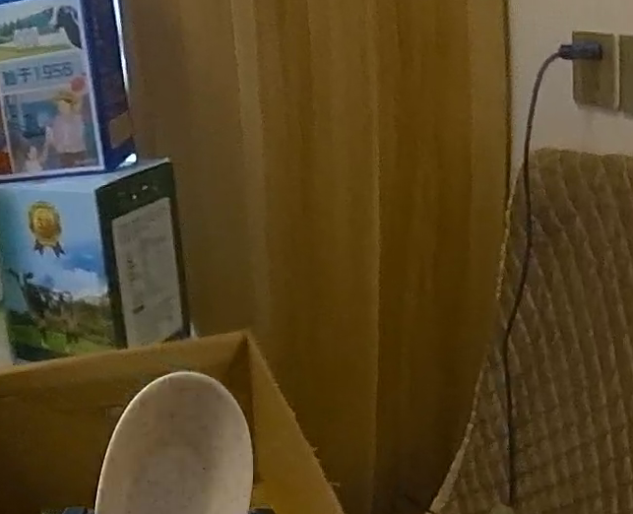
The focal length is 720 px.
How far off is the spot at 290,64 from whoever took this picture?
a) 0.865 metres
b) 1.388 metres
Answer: a) 0.865 metres
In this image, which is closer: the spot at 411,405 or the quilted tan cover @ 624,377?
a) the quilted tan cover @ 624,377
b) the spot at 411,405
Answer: a) the quilted tan cover @ 624,377
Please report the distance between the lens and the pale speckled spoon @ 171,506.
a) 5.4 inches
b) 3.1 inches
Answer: a) 5.4 inches
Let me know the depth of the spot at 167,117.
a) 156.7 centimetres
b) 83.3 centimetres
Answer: b) 83.3 centimetres
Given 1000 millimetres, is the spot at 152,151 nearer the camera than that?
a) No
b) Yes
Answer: b) Yes
